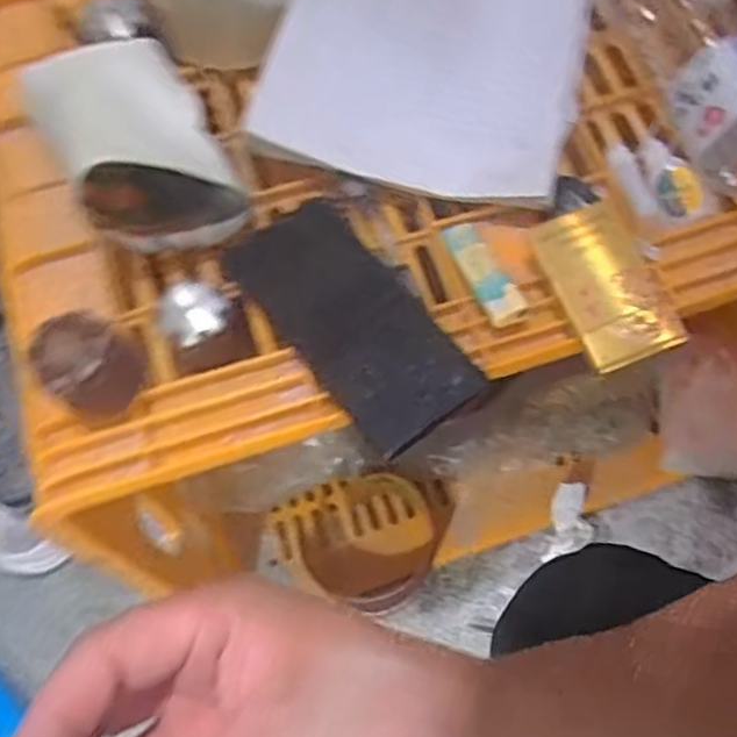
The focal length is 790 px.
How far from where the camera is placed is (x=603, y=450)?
886mm

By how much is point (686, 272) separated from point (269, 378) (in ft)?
0.85

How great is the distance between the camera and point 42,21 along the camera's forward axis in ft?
1.96

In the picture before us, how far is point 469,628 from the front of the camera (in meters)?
0.82

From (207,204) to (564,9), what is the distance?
13.60 inches

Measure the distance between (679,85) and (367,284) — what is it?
8.76 inches

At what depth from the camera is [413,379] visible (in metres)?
0.44

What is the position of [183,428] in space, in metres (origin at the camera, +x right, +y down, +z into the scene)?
(-0.103, 0.034, 0.456)

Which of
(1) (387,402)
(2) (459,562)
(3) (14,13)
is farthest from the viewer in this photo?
(2) (459,562)

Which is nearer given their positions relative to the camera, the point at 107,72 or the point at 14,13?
the point at 107,72

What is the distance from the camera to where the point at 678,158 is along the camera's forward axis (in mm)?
489

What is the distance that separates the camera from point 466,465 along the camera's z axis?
0.86m

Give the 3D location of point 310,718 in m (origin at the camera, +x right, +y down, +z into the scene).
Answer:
(-0.014, 0.089, 0.196)

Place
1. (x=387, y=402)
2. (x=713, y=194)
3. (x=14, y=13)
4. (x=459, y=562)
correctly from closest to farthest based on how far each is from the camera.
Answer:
(x=387, y=402) < (x=713, y=194) < (x=14, y=13) < (x=459, y=562)

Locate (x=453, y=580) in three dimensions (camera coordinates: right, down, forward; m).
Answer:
(0.094, 0.233, 0.848)

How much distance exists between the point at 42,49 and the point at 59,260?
18.6cm

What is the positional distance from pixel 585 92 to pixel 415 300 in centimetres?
21.8

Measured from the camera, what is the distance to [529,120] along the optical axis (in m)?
0.77

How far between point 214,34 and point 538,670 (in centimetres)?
46.7

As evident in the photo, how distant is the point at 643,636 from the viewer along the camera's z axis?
27.0 cm

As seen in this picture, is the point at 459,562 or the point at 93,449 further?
the point at 459,562

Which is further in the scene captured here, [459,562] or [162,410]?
[459,562]

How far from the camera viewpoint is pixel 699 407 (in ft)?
2.71
